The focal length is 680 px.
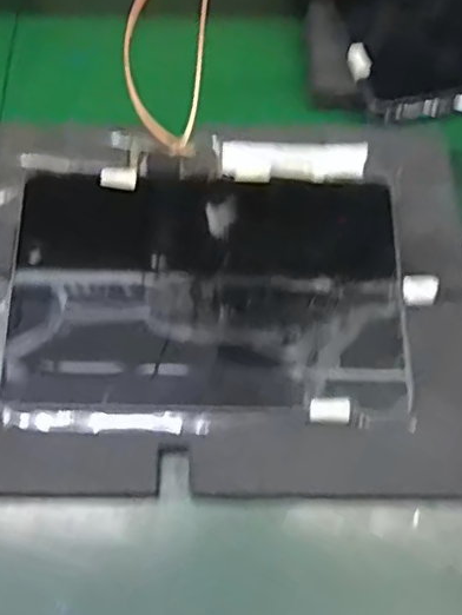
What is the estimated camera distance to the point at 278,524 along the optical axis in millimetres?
427

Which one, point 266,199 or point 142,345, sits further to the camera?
point 266,199

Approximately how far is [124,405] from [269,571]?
0.135 metres

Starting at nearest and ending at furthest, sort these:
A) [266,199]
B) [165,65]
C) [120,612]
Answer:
[120,612]
[165,65]
[266,199]

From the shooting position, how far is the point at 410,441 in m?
0.424

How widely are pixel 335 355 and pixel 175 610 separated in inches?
7.21

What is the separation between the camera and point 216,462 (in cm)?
41.8

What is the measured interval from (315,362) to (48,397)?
167 mm

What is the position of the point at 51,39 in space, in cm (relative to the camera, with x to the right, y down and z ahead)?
(-14.7, -21.9, 54.6)

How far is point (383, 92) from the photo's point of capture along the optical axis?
52.5 centimetres

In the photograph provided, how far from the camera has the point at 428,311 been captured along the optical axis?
1.458 ft

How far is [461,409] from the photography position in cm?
42.3

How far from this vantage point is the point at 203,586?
417mm

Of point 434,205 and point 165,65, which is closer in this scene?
point 434,205

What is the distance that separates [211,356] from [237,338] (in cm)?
2.0

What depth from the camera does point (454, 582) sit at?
16.64 inches

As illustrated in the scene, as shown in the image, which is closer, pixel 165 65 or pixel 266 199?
pixel 165 65

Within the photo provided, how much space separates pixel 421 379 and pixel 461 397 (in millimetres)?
26

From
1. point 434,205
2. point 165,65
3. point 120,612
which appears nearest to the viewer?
point 120,612

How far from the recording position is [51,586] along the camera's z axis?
406mm

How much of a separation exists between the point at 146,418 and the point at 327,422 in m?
0.110

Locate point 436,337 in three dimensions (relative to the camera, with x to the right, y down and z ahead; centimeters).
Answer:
(13.1, 1.9, 43.9)

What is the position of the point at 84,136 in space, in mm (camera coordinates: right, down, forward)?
(-106, -124, 486)
